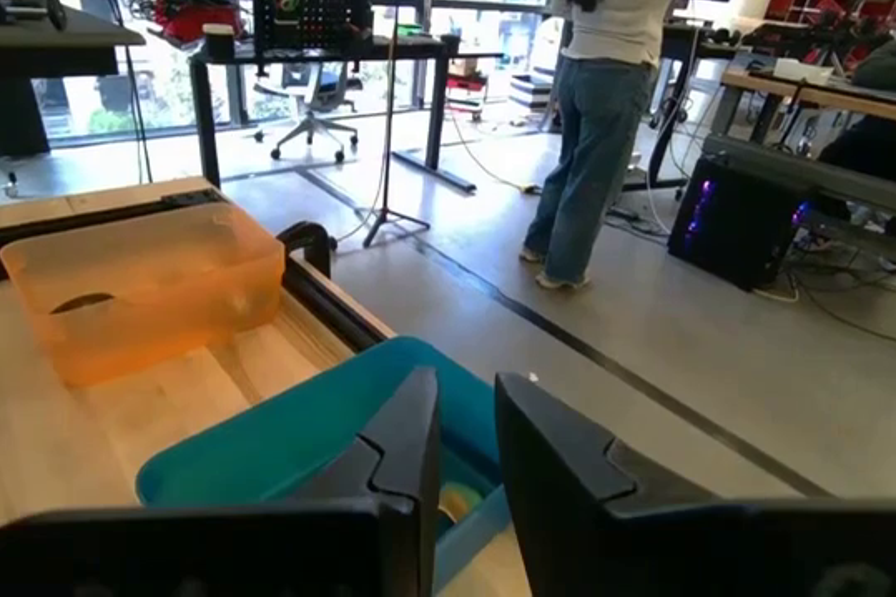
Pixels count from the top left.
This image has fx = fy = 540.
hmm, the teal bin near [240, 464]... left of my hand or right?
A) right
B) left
B
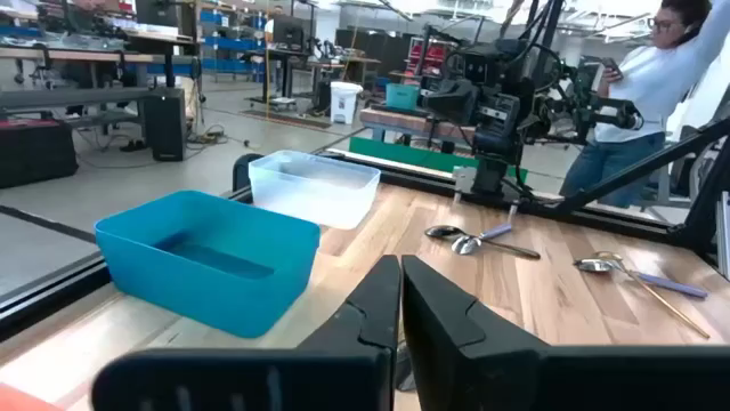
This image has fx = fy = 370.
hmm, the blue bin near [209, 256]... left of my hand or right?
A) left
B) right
A
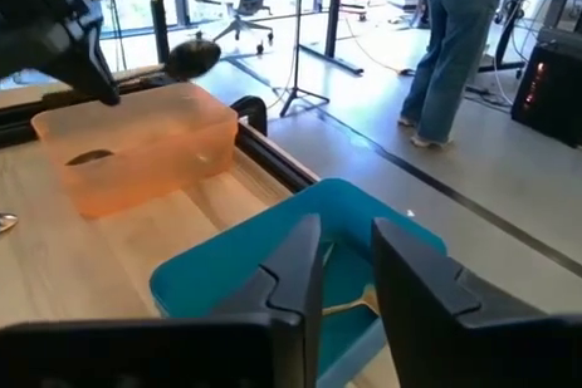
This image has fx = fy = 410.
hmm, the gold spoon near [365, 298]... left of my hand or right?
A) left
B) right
B
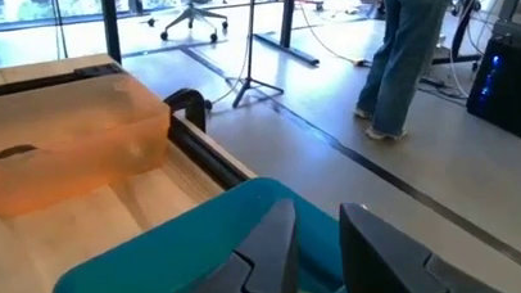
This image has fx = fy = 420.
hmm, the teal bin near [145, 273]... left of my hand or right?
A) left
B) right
A
